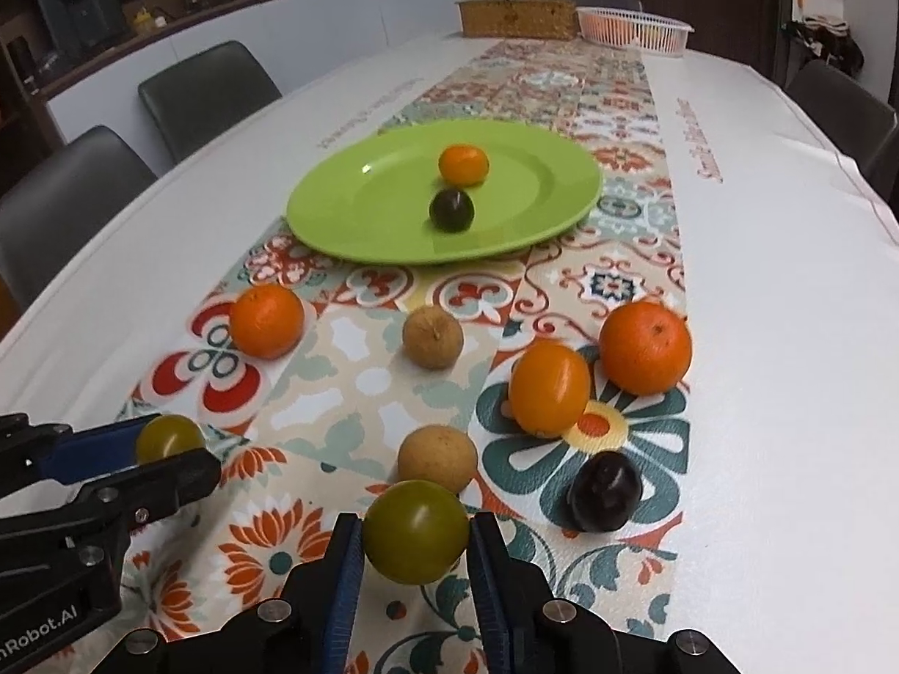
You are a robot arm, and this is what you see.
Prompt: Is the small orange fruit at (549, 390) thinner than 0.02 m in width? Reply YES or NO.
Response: NO

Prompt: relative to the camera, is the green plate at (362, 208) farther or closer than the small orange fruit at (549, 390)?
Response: farther

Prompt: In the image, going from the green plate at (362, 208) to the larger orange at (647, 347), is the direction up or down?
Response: down

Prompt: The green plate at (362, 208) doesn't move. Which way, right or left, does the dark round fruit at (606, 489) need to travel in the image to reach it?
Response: left

